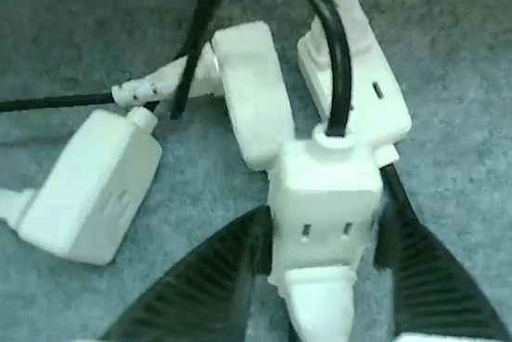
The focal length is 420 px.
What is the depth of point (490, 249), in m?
0.160
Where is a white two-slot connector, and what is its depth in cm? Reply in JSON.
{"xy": [325, 184], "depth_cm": 11.1}
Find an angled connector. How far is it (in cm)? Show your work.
Pixel: (88, 184)
Edge pixels: (43, 250), (112, 112)
Size in pixels = sqrt((112 - 43)**2 + (250 - 112)**2) = 154 px
Real size ~ 5.0 cm
Depth = focal length * real size / size in pixels = 420 * 5.0 / 154 = 13.6 cm
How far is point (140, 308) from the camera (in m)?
0.085
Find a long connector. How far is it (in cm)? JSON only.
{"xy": [252, 96], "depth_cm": 14.5}
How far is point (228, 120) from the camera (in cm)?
17.7
